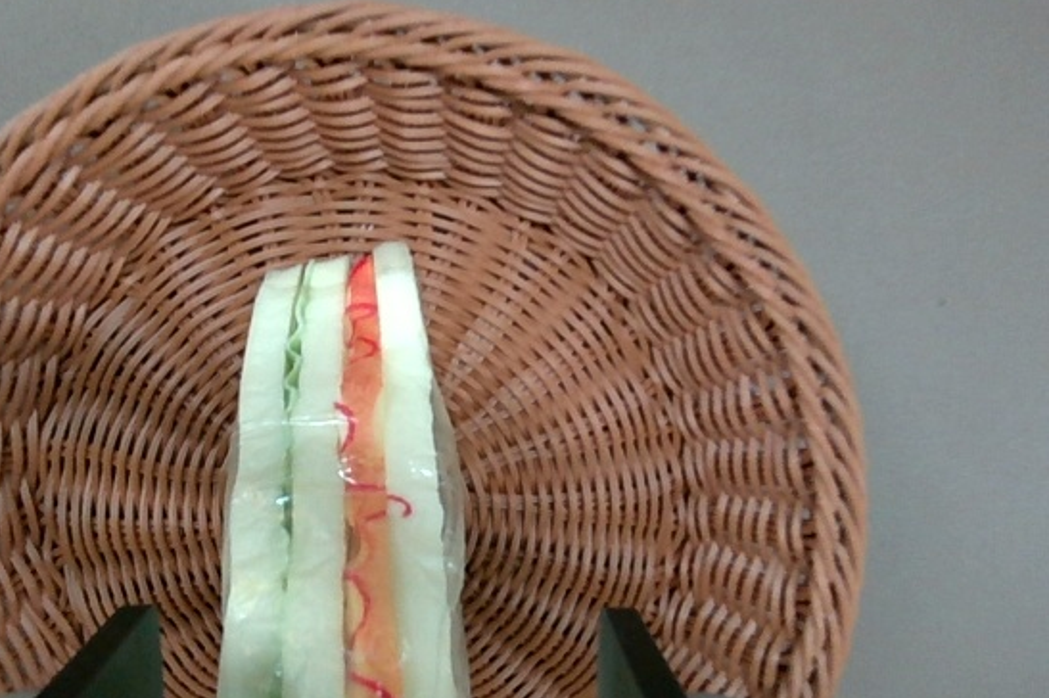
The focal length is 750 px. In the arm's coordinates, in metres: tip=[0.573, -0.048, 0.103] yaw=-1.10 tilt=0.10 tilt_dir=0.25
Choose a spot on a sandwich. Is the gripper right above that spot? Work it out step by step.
Sandwich: pixel (344, 545)
Going straight down, the gripper lands at: (385, 620)
Error right in the picture ≈ -0.007 m
Error up in the picture ≈ 0.018 m
Picture right, in the arm's axes = (cos(yaw), sin(yaw)) = (cos(-1.10), sin(-1.10)) = (0.454, -0.891)
Picture up, in the arm's axes = (-sin(yaw), cos(yaw)) = (0.891, 0.454)
Move = error right × picture right + error up × picture up = -0.007 × (0.454, -0.891) + 0.018 × (0.891, 0.454) = (0.013, 0.014) m
Target = tip + move = (0.573, -0.048) + (0.013, 0.014) = (0.586, -0.034) m
Length of the move = √(0.013² + 0.014²) = 0.019 m
Lined up (within 0.02 m)? 0.019 < 0.02, so yes
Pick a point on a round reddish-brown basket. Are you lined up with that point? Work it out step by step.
Round reddish-brown basket: pixel (664, 394)
Going straight down, the gripper lands at: (385, 620)
Error right in the picture ≈ 0.091 m
Error up in the picture ≈ 0.041 m
Picture right, in the arm's axes = (cos(yaw), sin(yaw)) = (cos(-1.10), sin(-1.10)) = (0.454, -0.891)
Picture up, in the arm's axes = (-sin(yaw), cos(yaw)) = (0.891, 0.454)
Move = error right × picture right + error up × picture up = 0.091 × (0.454, -0.891) + 0.041 × (0.891, 0.454) = (0.078, -0.062) m
Target = tip + move = (0.573, -0.048) + (0.078, -0.062) = (0.651, -0.110) m
Length of the move = √(0.078² + (-0.062)²) = 0.100 m
Lined up (within 0.02 m)? 0.100 ≥ 0.02, so no
